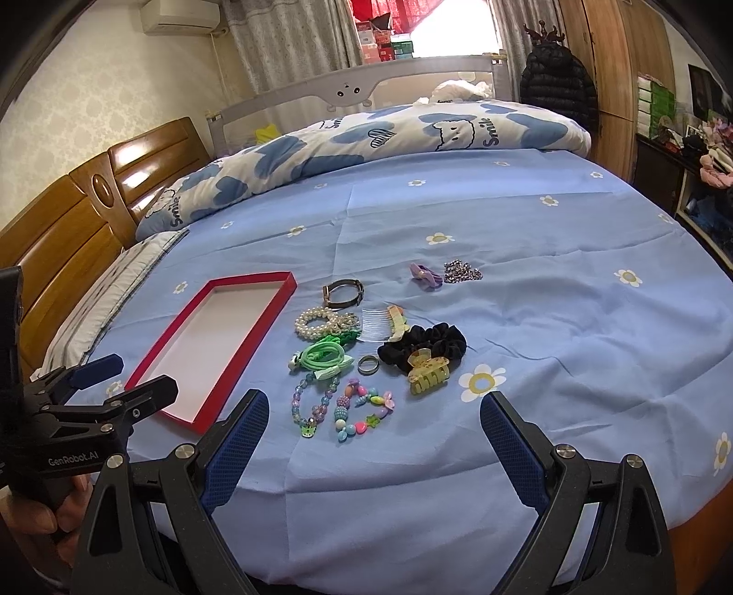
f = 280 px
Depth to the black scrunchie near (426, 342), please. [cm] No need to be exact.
29cm.

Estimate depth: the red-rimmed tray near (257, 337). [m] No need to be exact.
0.36m.

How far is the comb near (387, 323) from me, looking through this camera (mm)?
344mm.

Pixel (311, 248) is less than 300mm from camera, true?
No.

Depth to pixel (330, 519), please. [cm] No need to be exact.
18cm.

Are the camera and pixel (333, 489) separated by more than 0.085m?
Yes.

